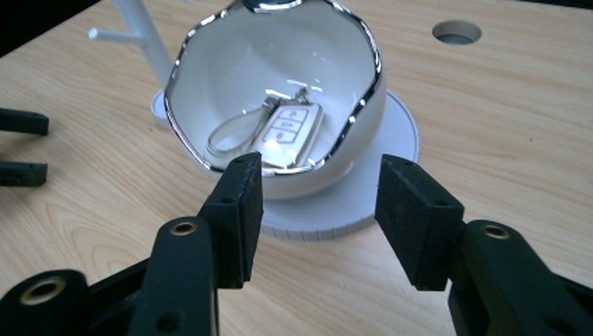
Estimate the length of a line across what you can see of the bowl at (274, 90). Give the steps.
True span ≈ 12.8 cm
Edges: (165, 102), (385, 97)
Apparent span = √((385 - 165)² + (102 - 97)²) = 220 px
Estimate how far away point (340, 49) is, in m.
0.20
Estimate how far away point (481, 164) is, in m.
0.23
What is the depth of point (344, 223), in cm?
20.0
